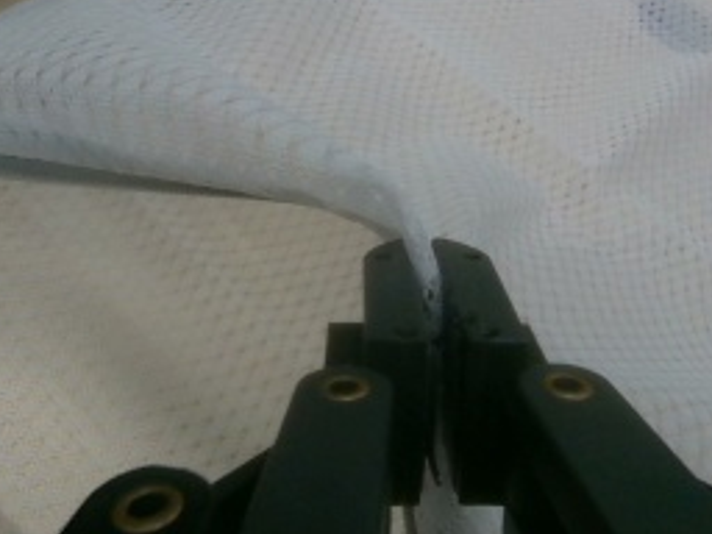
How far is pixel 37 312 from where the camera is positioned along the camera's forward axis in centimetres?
18.6

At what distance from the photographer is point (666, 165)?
0.268 metres

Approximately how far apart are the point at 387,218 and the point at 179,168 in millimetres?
49

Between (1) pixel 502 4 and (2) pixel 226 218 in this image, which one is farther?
(1) pixel 502 4

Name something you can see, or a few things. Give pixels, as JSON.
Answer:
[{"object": "mesh bag", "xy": [668, 193]}]

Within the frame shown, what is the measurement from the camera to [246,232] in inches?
8.31

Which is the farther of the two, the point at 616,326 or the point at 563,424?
the point at 616,326

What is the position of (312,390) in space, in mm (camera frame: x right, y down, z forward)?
(-5, 14, 70)

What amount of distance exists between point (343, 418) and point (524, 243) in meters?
0.184

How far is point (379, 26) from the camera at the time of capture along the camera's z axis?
27.3 centimetres

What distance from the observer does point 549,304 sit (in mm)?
224

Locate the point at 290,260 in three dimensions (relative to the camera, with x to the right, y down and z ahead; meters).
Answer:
(-0.022, -0.003, 0.210)

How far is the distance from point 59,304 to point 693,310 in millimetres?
229

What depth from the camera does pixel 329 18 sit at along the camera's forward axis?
10.50 inches

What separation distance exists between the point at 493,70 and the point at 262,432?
0.627 feet

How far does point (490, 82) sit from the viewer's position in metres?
0.270

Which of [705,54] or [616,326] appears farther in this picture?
[705,54]

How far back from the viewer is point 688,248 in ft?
0.811
